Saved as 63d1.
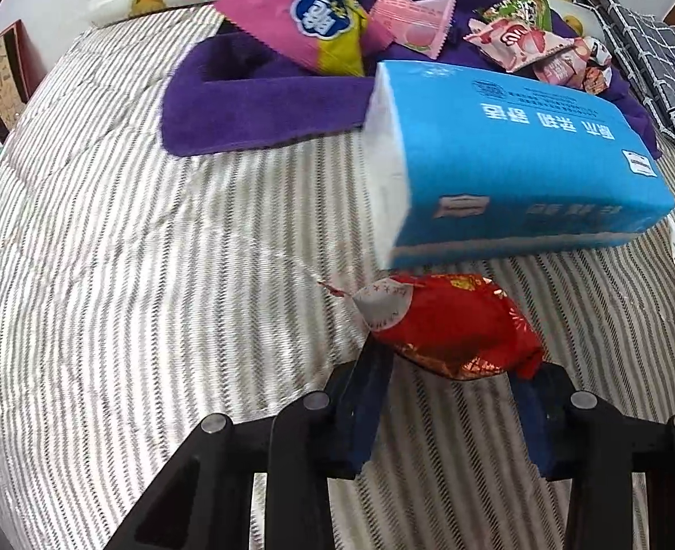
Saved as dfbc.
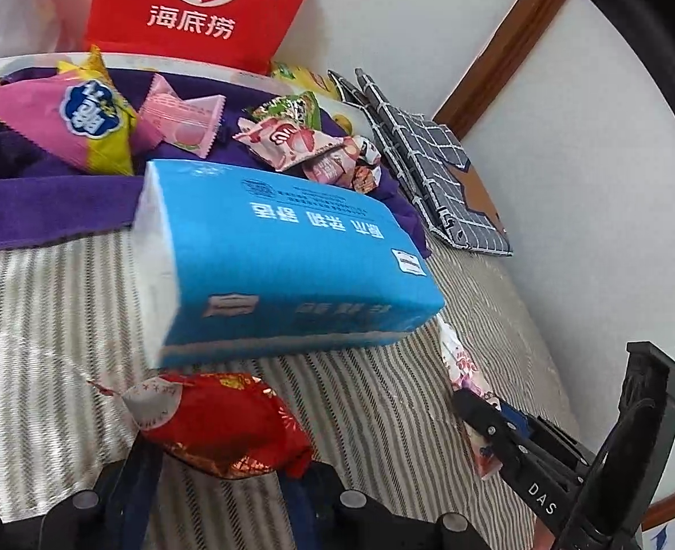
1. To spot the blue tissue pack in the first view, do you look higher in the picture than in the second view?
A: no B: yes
B
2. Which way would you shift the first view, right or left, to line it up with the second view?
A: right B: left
B
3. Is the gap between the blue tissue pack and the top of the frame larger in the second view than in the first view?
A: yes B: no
A
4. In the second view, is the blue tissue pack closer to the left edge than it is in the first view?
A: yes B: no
A
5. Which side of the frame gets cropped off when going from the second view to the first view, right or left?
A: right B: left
A
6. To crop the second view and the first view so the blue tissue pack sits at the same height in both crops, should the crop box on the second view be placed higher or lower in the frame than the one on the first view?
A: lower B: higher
A
